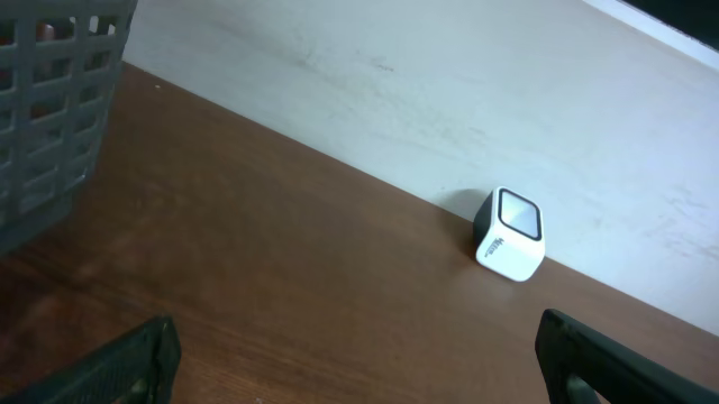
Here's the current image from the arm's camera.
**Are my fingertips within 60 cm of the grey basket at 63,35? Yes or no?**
Yes

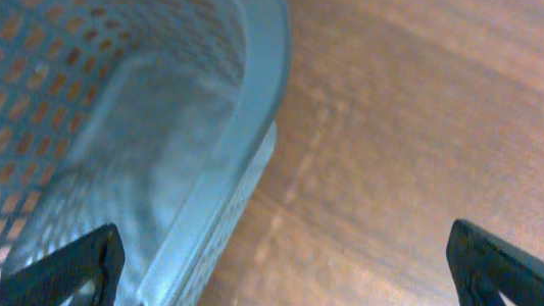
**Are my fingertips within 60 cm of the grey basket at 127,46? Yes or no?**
Yes

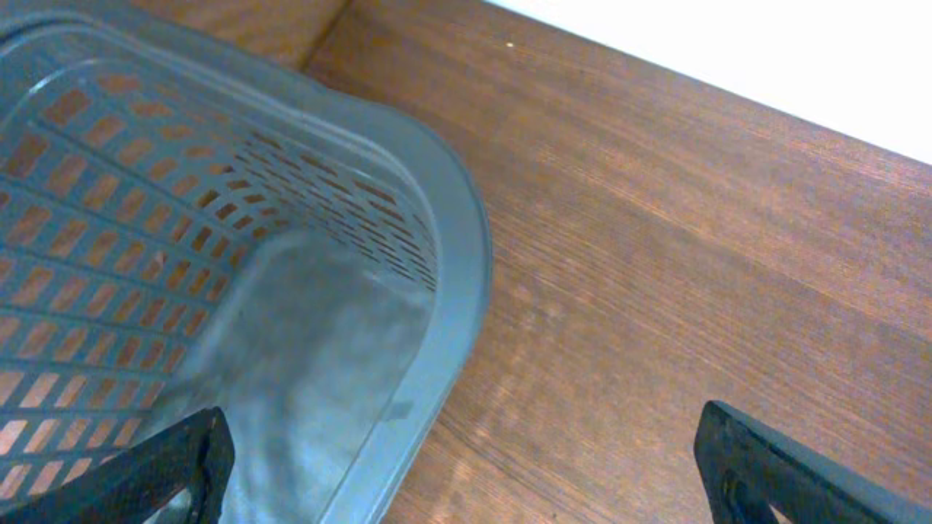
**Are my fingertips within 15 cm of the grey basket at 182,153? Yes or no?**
No

